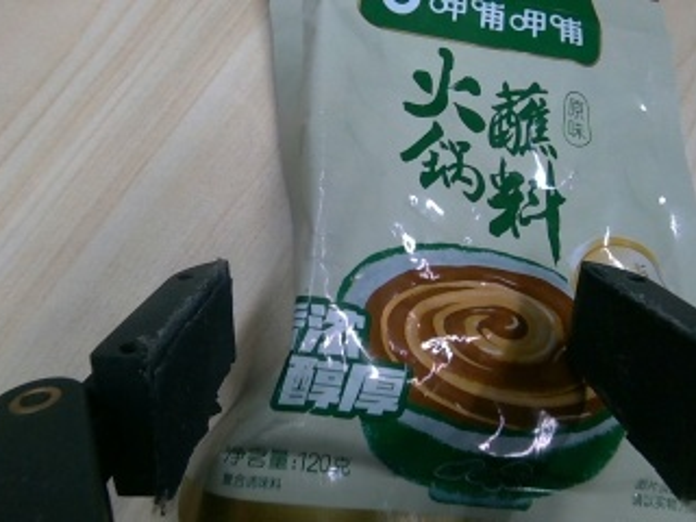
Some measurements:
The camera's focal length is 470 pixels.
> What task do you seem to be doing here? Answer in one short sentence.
I seem to be lining up to pick up a packet of hot pot dipping sauce.
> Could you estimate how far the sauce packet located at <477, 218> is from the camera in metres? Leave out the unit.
0.114
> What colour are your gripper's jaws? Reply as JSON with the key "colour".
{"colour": "black"}
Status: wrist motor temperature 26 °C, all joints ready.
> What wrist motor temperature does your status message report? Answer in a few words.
26 °C
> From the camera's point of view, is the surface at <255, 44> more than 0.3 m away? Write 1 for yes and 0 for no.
0
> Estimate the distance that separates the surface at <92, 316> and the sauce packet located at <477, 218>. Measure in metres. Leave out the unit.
0.094
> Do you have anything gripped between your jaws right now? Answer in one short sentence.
No, my jaws are open and don't appear to be gripping anything.
